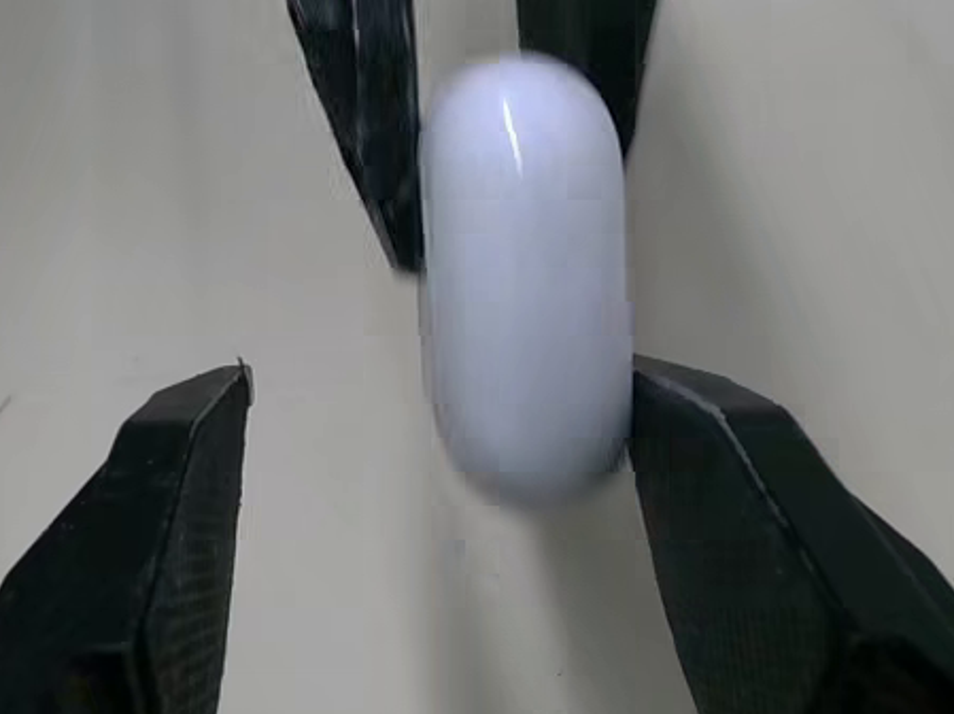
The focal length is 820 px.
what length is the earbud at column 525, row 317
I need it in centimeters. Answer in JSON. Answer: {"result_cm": 4.9}
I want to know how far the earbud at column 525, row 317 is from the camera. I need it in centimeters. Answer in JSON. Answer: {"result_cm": 8.6}
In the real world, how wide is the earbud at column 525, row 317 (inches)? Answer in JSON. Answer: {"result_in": 0.9}
